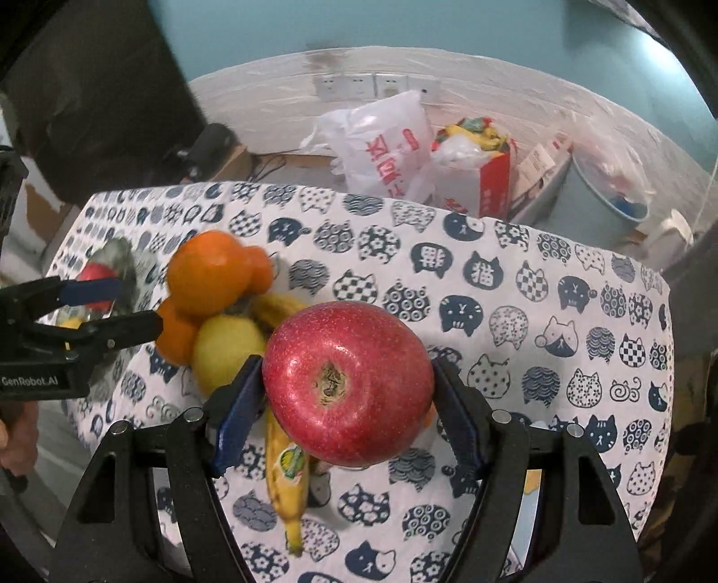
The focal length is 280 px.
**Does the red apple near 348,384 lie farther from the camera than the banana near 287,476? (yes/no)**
No

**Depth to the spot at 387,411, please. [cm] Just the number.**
7.8

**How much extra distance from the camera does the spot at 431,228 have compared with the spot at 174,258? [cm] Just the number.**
7.7

